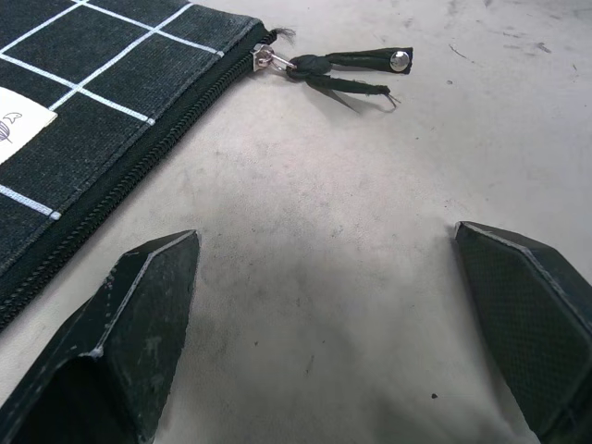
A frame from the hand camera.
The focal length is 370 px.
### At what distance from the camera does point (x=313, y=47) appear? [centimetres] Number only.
15.5

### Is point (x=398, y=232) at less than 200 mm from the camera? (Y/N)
Y

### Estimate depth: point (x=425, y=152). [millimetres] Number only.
124

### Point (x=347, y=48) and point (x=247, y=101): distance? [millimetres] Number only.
52

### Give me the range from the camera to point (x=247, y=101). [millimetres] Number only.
138

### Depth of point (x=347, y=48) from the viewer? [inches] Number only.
6.1

